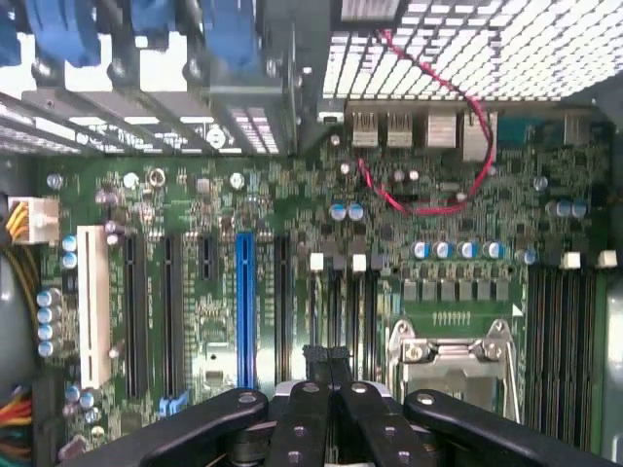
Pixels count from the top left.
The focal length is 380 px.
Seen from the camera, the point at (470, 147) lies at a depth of 0.185 m.
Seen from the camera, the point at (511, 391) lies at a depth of 0.218 m.
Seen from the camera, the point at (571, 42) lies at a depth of 0.117 m.
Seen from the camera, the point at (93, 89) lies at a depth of 0.107 m.
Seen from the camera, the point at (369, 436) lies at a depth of 0.081 m.
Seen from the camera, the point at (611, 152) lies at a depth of 0.215 m.
